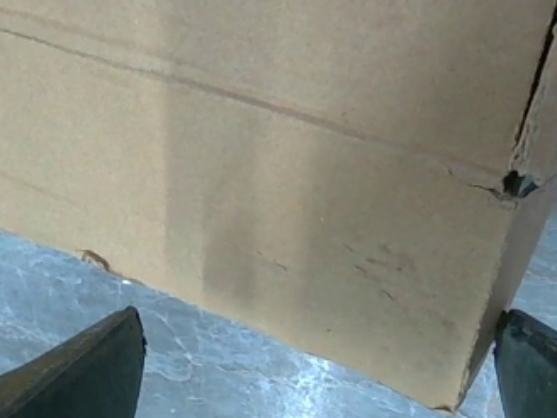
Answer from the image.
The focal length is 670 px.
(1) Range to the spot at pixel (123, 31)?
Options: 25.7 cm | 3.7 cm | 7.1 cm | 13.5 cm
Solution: 13.5 cm
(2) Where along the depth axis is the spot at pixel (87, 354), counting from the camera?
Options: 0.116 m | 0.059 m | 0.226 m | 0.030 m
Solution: 0.116 m
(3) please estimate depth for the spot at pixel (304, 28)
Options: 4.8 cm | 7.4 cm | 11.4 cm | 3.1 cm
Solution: 11.4 cm
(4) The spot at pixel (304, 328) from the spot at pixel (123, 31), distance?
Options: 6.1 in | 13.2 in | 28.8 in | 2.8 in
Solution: 2.8 in
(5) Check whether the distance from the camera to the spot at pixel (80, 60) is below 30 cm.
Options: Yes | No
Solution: Yes
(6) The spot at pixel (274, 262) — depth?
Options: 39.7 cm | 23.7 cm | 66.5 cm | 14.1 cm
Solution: 14.1 cm
